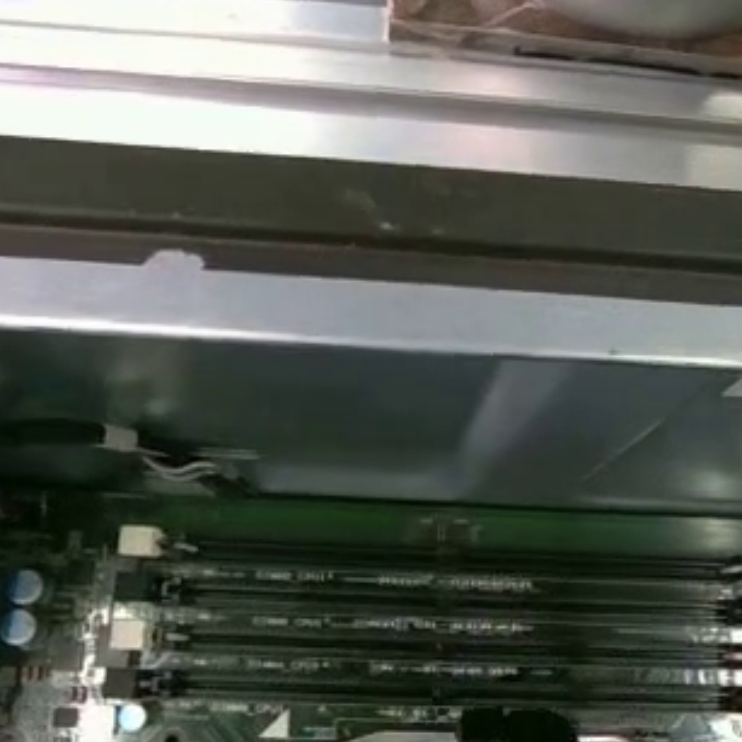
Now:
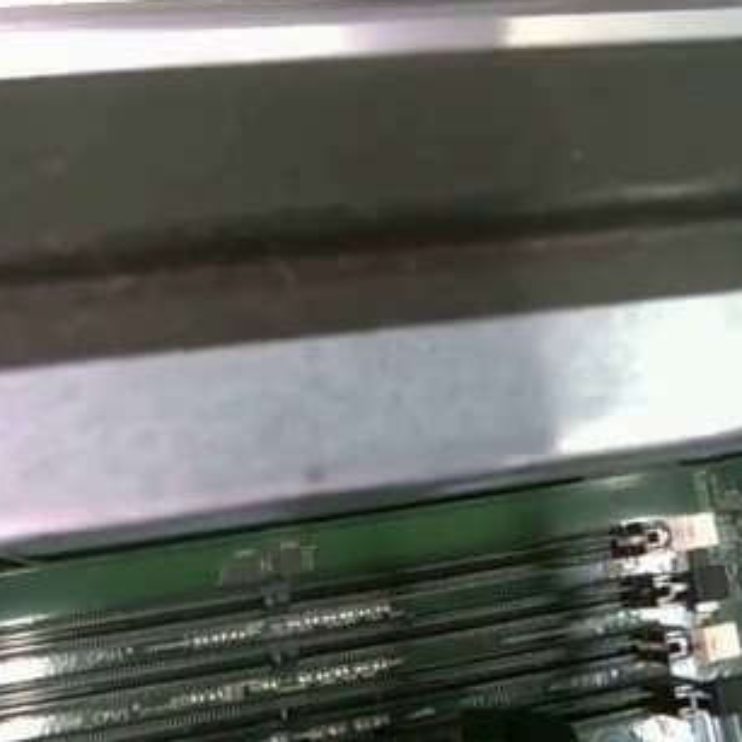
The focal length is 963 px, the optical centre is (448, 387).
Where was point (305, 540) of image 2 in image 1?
[473, 520]
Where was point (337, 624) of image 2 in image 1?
[488, 589]
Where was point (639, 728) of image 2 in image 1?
[714, 724]
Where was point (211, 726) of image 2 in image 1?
[381, 645]
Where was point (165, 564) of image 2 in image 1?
[367, 517]
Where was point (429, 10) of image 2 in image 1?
[629, 130]
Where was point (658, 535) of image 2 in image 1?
out of view
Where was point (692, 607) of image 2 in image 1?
out of view
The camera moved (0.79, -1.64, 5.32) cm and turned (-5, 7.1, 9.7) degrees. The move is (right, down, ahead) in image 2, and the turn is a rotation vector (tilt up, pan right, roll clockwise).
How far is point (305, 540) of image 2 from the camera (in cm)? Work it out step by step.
In image 1: (473, 520)
Lens distortion: small
Without the rotation = (473, 520) rotated by (5, -7.1, -9.7) degrees = (369, 440)
Parallax in y = 440 - 540 = -100 px
Pixels from centre = 440 - 387 = 53 px
Depth = (focal length × move down - pixels from centre × move ahead) / parallax = (963 × (-1.64) - 53 × 5.32) / (-100) = (-1579.32 - 281.96) / (-100) = -1861.28 / (-100) = 18.6 cm
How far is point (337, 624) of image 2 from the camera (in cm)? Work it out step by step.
In image 1: (488, 589)
Lens distortion: small
Without the rotation = (488, 589) rotated by (5, -7.1, -9.7) degrees = (395, 504)
Parallax in y = 504 - 624 = -120 px
Pixels from centre = 504 - 387 = 117 px
Depth = (focal length × move down - pixels from centre × move ahead) / parallax = (963 × (-1.64) - 117 × 5.32) / (-120) = (-1579.32 - 622.44) / (-120) = -2201.76 / (-120) = 18.3 cm
